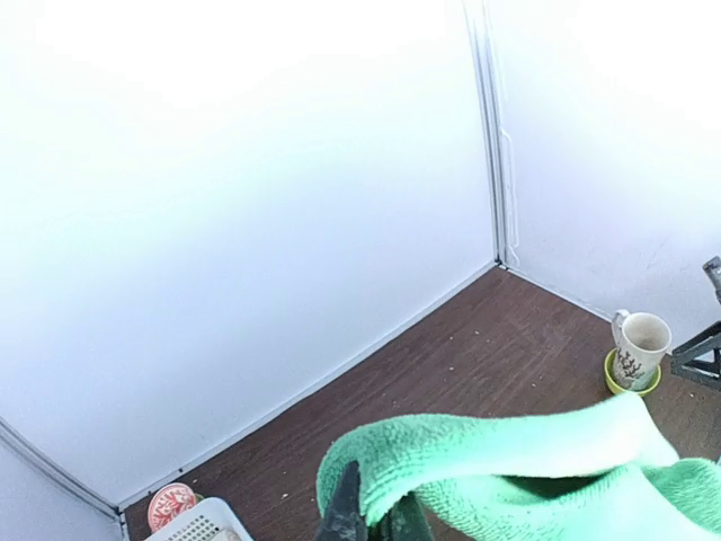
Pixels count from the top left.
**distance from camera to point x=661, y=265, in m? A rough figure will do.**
0.62 meters or so.

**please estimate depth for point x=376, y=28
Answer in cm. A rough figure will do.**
Depth: 58 centimeters.

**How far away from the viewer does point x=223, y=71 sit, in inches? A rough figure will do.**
About 19 inches.

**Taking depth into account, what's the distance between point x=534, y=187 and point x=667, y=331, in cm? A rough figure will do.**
Straight line: 46 centimeters.

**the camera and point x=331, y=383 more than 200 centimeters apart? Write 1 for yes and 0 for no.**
0

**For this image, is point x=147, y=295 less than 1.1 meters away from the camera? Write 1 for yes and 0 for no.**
1

